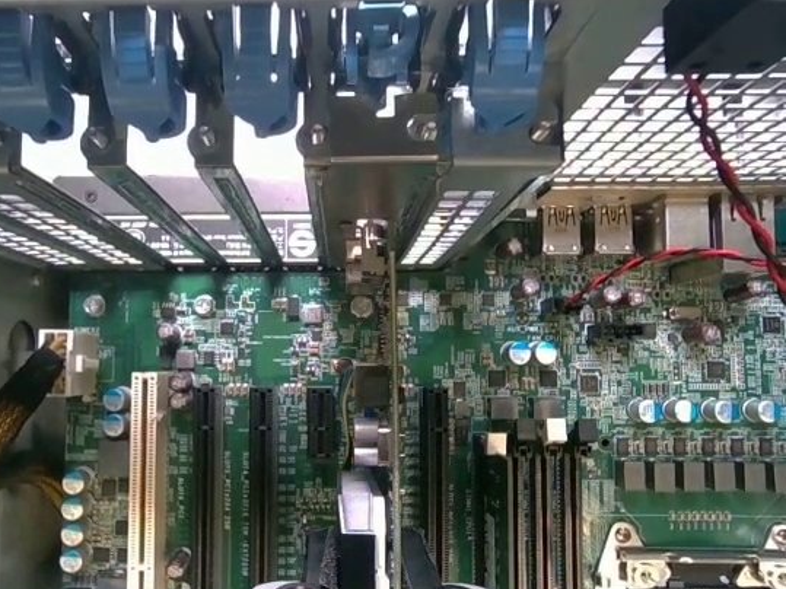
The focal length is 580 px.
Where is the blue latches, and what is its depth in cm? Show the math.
Pixel: (145, 77)
Opposite edges: (104, 80), (175, 67)
Span in pixels = √((175 - 104)² + (80 - 67)²) = 72 px
Real span ≈ 1.2 cm
Depth = focal length × real span / span in pixels = 580 × 1.2 / 72 = 9.7 cm
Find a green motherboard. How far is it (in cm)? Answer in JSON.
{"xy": [276, 340], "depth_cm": 21.4}
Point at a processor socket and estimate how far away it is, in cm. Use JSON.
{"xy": [699, 588], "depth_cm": 20.0}
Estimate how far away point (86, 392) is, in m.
0.20
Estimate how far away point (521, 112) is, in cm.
9.6
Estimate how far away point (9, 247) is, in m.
0.17
